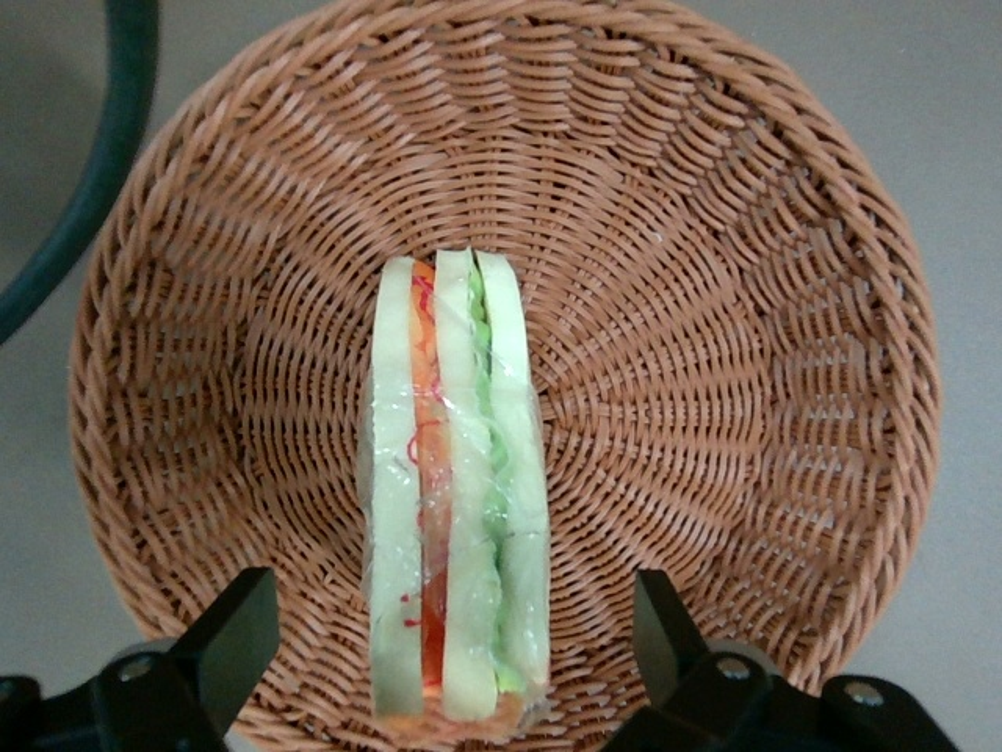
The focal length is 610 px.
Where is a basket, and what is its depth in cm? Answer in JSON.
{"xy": [752, 314], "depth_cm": 23.8}
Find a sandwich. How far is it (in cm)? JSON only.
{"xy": [454, 517], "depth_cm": 16.4}
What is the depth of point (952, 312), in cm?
25.2
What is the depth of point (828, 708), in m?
0.095
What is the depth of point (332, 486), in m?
0.254
